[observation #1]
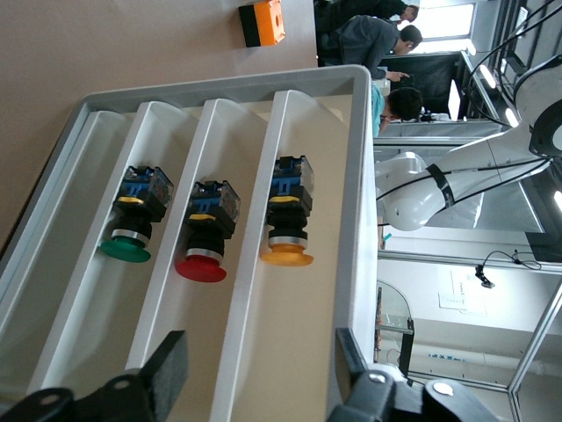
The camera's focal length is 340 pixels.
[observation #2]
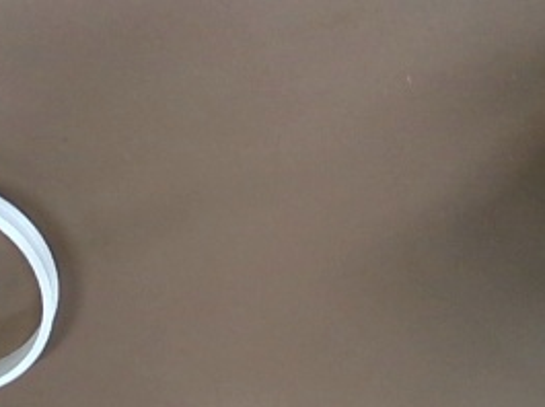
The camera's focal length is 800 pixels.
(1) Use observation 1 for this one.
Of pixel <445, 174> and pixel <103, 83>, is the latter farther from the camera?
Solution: no
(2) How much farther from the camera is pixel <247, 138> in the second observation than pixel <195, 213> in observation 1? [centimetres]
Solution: 24.6
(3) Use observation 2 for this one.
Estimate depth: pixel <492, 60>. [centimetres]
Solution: 50.2
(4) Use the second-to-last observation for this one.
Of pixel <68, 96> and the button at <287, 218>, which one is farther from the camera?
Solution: pixel <68, 96>
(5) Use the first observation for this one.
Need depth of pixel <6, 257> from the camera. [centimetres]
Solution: 27.9
